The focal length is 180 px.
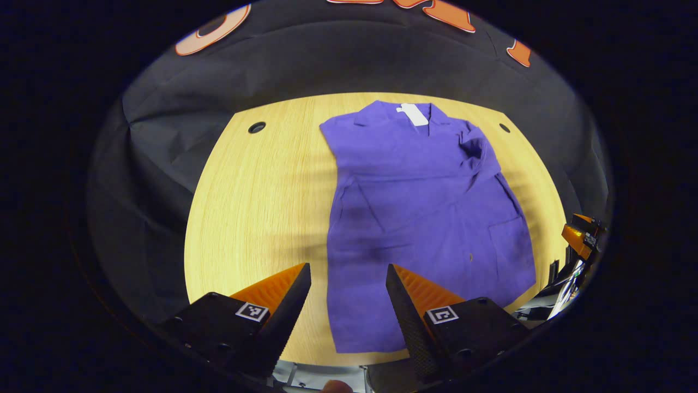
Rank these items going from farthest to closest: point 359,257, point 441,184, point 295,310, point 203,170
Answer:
1. point 203,170
2. point 441,184
3. point 359,257
4. point 295,310

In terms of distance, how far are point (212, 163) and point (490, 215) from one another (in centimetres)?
70.3

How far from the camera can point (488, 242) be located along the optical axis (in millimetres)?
252

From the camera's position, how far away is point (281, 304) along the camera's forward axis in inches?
3.18

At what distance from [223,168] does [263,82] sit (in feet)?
0.988

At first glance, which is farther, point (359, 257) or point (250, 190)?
point (250, 190)

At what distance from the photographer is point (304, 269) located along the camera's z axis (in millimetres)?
135

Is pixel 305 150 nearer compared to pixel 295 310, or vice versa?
pixel 295 310

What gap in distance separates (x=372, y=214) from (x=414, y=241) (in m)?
0.088

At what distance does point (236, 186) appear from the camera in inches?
13.13

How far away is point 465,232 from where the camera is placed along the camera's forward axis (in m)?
0.265

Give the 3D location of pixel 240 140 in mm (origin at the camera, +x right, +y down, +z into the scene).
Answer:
(-311, -203, 407)

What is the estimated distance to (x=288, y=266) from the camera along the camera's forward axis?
0.855 ft

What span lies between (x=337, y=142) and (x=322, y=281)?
0.324 meters

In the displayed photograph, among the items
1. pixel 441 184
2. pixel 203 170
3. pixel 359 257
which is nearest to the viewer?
pixel 359 257

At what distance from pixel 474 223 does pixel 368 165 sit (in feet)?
0.823

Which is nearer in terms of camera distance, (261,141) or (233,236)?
(233,236)

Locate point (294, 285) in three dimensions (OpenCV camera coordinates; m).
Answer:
(-0.038, 0.067, 0.107)

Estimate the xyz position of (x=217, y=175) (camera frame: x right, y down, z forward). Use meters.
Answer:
(-0.332, -0.076, 0.350)

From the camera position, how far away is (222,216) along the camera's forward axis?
0.301m

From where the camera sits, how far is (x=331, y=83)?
40.6 centimetres

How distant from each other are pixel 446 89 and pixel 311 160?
0.557 metres

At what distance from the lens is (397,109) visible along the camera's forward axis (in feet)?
1.373
